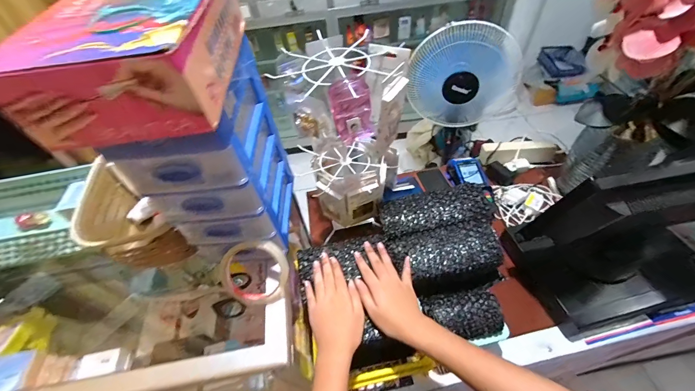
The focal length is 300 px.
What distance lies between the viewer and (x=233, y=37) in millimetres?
307

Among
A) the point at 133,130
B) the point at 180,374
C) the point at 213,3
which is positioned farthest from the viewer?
the point at 180,374

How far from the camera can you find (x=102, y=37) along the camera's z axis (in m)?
0.21

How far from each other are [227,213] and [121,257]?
0.639 ft

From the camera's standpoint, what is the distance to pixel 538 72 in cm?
216.4

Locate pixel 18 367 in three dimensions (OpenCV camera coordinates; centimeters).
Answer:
(-56.2, 29.4, 50.5)

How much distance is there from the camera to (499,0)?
60.03 inches

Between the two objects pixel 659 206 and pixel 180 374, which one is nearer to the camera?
pixel 180 374

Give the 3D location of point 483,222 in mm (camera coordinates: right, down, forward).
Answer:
(258, 50, 560)

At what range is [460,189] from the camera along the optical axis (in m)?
0.61

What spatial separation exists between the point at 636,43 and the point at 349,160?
51.1 centimetres

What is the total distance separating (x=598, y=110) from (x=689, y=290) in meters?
0.39

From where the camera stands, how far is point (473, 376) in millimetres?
390

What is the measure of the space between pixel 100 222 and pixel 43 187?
0.868 ft

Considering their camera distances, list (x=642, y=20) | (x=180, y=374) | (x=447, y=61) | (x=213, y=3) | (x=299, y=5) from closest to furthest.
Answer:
(x=213, y=3), (x=180, y=374), (x=642, y=20), (x=447, y=61), (x=299, y=5)

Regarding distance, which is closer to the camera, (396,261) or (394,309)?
(394,309)

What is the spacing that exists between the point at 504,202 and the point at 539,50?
1935mm

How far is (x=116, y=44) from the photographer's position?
203mm

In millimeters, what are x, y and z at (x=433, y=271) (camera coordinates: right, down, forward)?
(156, 137, 533)

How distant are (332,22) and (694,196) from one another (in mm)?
1495

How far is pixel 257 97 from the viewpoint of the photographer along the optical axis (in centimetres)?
40.5

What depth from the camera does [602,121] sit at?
0.56m

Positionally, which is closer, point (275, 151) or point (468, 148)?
point (275, 151)
